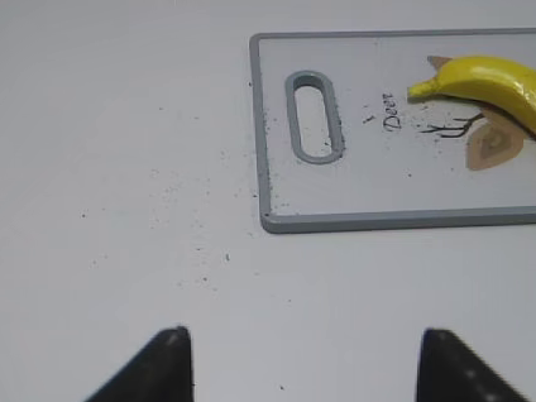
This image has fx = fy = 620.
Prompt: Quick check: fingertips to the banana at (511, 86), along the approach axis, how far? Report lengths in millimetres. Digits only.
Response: 392

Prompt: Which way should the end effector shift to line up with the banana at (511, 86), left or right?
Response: right

